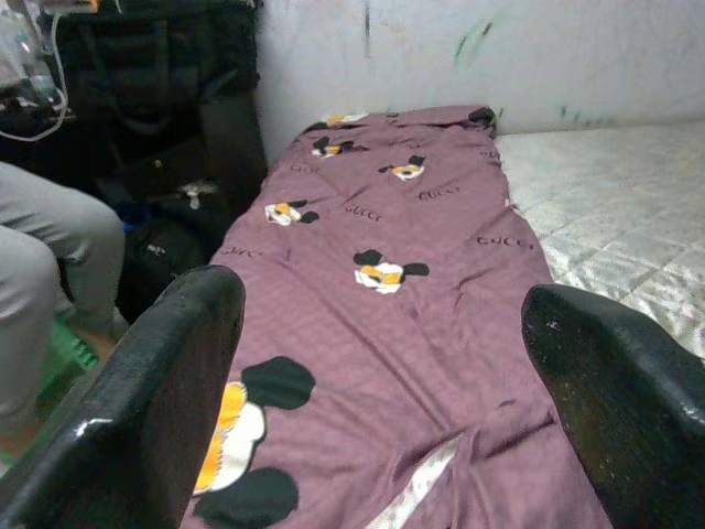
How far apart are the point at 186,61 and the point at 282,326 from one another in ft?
2.410

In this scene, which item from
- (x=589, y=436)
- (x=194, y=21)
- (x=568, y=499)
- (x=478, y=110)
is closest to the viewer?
(x=589, y=436)

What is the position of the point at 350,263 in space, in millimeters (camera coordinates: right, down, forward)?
(-8, 0, 783)

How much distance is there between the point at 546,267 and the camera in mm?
726

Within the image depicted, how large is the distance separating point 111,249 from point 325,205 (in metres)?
0.472

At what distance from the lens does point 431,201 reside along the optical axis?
0.952 metres

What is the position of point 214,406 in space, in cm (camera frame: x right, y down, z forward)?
(-2.7, 2.7, 8.5)

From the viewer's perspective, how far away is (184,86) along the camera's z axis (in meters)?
1.057

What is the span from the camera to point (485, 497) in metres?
0.350

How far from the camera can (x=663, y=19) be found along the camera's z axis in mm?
1182

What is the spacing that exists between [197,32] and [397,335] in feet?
2.782

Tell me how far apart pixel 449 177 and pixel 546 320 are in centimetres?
98.4

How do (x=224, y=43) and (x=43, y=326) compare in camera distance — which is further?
(x=224, y=43)

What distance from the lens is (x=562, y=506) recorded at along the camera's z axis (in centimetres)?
34.6

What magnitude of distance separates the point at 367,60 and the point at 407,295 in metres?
0.916

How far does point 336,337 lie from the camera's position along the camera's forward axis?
24.47 inches

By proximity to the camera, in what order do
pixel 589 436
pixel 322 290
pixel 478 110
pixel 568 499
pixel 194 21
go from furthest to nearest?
pixel 478 110 → pixel 194 21 → pixel 322 290 → pixel 568 499 → pixel 589 436

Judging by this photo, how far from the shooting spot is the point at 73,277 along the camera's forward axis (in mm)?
963

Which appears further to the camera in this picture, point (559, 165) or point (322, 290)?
point (559, 165)

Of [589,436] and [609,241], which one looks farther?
[609,241]

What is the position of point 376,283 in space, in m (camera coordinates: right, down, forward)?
(0.033, 0.032, 0.723)

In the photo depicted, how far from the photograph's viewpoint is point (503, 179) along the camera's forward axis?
3.342 ft

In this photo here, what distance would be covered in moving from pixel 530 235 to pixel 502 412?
485 mm
